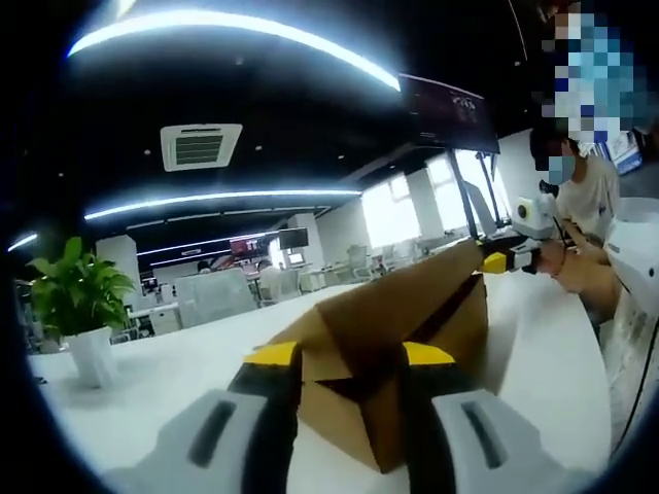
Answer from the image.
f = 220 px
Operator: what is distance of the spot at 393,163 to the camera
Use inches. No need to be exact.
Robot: Maybe 177 in.
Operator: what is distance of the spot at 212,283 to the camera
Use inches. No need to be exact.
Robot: Maybe 41 in.
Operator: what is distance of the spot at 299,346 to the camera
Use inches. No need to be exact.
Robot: Maybe 4 in.
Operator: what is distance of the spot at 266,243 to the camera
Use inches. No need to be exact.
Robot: Maybe 132 in.
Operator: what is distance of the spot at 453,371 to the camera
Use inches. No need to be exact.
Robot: Maybe 3 in.
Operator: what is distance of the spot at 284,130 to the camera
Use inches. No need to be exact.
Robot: Maybe 97 in.
